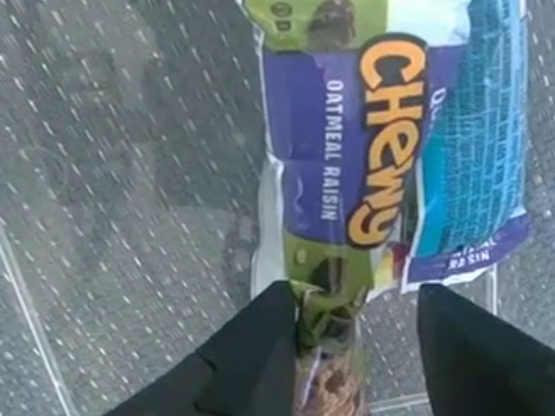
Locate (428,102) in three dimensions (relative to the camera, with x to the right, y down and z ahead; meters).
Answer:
(0.024, -0.016, 0.085)

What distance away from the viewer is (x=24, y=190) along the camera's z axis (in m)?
0.125

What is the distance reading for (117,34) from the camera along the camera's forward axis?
11.5 cm

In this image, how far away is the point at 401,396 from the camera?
6.16 inches

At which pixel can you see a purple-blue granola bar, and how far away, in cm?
[356,169], 8.7 cm

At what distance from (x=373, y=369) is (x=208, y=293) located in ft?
0.169

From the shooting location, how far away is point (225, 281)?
0.454ft

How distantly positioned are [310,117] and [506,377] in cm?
4.5

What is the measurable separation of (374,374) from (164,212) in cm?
7.4

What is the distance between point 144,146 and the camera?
0.407 feet

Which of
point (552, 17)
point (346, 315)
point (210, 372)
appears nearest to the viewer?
point (210, 372)

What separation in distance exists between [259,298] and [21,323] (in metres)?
0.075

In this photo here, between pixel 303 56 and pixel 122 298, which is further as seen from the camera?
pixel 122 298

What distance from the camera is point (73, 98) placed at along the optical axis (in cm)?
11.9

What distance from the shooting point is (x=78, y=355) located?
5.63 inches

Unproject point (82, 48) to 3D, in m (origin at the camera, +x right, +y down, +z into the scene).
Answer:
(-0.040, -0.033, 0.115)

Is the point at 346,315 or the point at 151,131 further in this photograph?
the point at 151,131

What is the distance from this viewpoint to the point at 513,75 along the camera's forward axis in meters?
0.097
